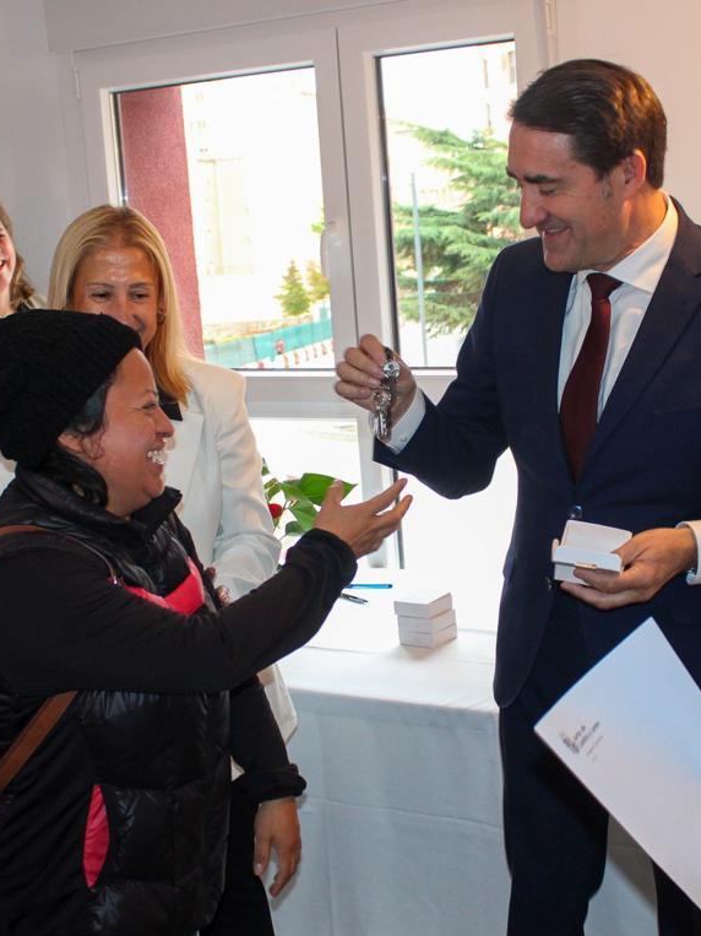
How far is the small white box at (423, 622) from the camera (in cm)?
299.6
